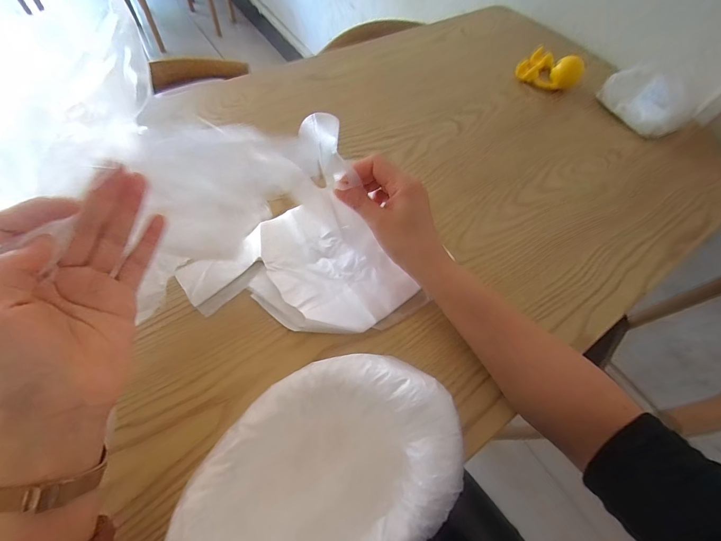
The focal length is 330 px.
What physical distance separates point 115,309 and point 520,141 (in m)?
0.536

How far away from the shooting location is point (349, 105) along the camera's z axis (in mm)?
487

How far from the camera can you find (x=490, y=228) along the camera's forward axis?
1.368ft

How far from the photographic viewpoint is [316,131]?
0.981ft

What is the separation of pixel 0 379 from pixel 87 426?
0.050m

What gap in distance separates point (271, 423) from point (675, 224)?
0.552 meters

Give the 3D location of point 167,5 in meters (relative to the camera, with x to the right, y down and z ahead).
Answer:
(-1.013, -1.390, 1.718)

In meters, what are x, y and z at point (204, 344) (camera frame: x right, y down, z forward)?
(-0.150, 0.071, 0.315)

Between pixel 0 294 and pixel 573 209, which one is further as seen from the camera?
pixel 573 209

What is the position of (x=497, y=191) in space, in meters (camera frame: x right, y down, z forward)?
(0.186, -0.106, 0.442)

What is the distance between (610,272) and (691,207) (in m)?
0.172

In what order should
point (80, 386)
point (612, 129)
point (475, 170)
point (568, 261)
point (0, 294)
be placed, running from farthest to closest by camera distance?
point (612, 129)
point (475, 170)
point (568, 261)
point (80, 386)
point (0, 294)

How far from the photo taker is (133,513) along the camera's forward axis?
0.250 m

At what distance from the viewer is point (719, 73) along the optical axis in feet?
1.540

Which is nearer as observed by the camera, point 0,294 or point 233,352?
point 0,294

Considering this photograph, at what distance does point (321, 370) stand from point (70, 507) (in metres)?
0.155

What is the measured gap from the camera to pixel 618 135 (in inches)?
19.78

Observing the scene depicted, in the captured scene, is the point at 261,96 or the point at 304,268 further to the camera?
the point at 261,96

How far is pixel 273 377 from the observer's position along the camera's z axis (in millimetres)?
310

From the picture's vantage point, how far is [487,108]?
0.522 m

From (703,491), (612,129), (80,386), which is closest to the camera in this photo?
(80,386)

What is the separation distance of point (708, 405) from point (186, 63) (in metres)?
0.911

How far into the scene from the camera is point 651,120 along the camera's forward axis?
1.640ft
